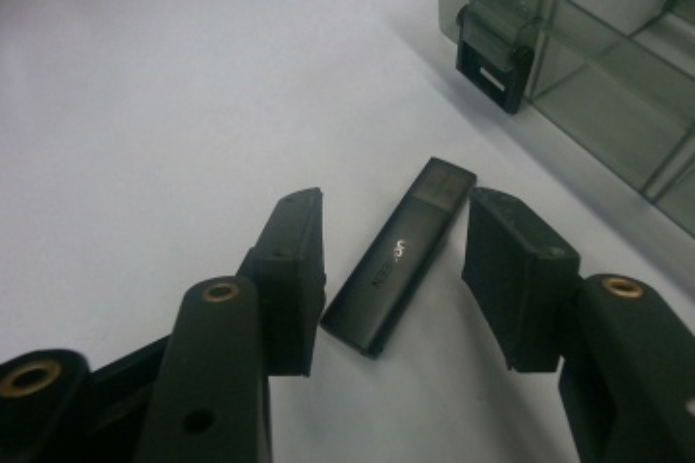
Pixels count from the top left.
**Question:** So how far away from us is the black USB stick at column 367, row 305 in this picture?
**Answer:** approx. 110 millimetres

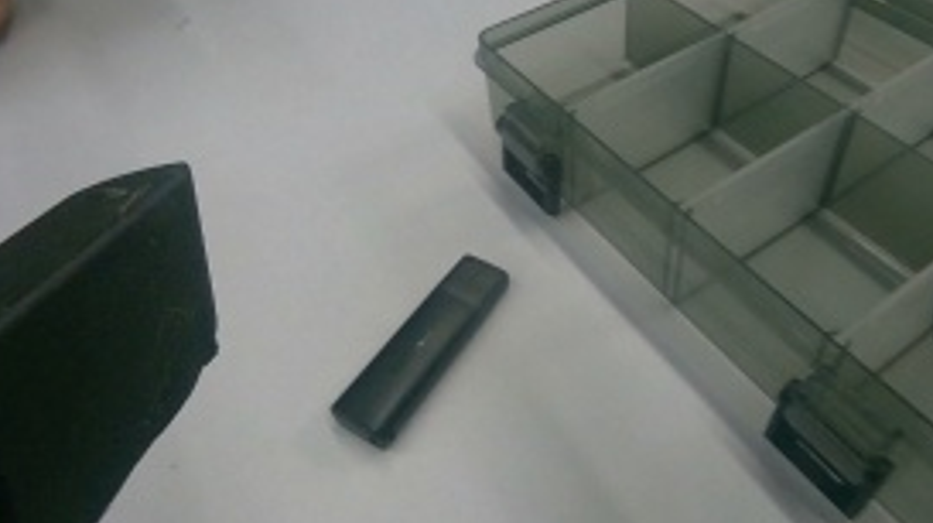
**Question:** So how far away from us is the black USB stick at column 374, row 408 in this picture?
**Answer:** approx. 189 millimetres

